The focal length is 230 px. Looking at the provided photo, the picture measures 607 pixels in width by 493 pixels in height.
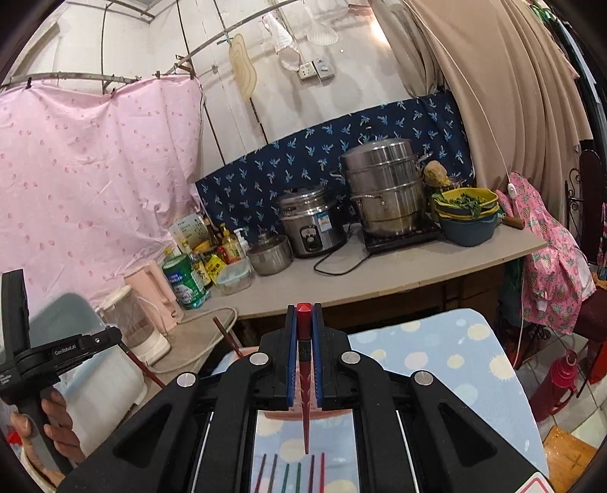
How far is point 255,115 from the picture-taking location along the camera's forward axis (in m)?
1.099

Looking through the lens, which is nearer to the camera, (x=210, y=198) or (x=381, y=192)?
(x=381, y=192)

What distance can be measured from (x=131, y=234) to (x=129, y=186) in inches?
8.99

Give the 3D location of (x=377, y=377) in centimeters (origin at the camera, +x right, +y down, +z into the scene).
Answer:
(2.3, 3.9, 6.6)

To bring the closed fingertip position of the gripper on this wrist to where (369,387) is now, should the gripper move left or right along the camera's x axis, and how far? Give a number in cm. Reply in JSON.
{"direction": "right", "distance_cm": 1.9}

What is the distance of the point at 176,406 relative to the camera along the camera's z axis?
0.168 feet

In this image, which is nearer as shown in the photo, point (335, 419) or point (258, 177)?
point (335, 419)

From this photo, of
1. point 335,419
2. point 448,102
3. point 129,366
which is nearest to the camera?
point 335,419

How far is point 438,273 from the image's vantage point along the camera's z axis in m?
0.573

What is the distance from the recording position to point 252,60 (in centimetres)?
95.8

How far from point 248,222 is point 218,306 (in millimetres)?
595

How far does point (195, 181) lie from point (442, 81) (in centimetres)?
144.3

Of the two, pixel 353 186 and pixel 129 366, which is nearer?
pixel 129 366

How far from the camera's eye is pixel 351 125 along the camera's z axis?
949 mm

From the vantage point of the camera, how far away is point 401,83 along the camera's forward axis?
0.906 meters

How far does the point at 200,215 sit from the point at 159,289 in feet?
2.264

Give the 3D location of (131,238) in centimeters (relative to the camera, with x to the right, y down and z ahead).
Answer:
(-69.5, -6.5, 75.3)

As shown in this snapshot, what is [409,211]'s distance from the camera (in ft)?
2.370

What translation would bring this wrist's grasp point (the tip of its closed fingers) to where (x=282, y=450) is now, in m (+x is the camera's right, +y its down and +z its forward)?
(-0.040, 0.300, 0.169)

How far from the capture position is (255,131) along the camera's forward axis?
1.138m

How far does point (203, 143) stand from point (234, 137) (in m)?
0.211

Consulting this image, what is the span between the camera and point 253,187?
117.0 centimetres

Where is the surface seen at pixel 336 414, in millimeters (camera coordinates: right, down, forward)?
(55, 282, 343)

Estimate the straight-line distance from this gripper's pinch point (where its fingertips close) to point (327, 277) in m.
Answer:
0.650

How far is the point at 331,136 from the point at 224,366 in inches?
39.74

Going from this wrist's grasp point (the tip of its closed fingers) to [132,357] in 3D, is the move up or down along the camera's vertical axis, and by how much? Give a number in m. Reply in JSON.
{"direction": "down", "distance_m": 0.081}

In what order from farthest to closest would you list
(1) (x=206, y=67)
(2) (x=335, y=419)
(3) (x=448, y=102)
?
(1) (x=206, y=67)
(3) (x=448, y=102)
(2) (x=335, y=419)
